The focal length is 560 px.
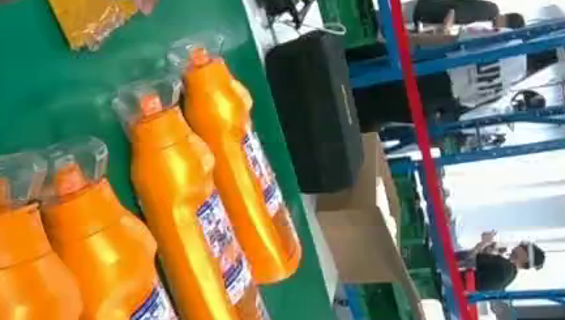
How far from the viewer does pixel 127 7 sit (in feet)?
1.72

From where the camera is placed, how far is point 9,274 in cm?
27.2

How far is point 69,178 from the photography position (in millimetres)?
351

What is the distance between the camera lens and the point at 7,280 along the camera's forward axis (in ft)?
0.89
